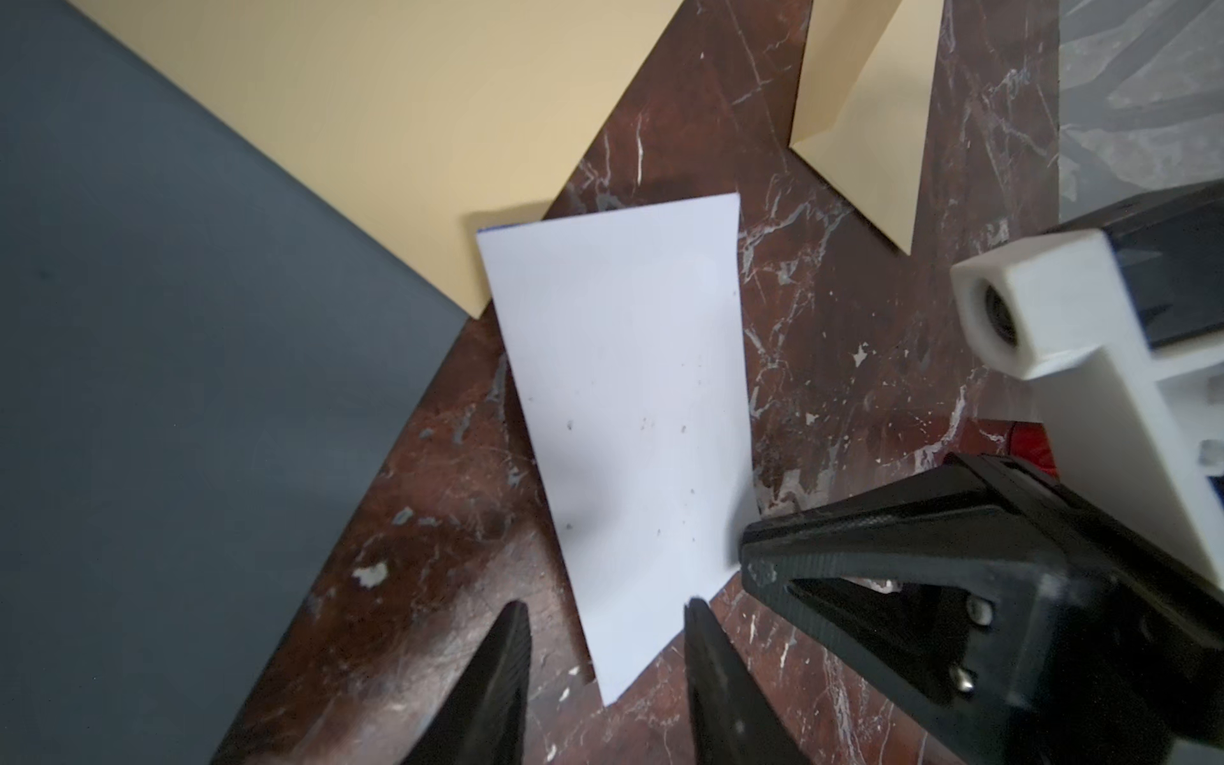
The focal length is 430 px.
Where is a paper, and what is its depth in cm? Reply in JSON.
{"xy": [614, 288], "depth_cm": 12.3}
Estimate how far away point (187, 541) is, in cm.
7.7
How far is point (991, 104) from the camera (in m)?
0.31
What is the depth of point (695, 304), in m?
0.14
